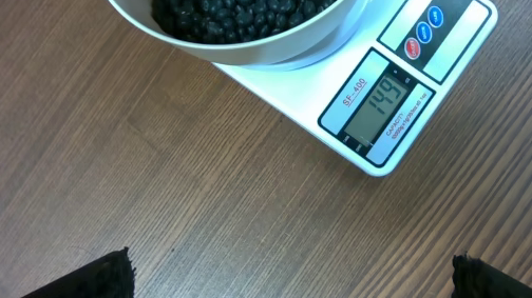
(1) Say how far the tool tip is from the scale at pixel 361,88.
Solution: 6.7 in.
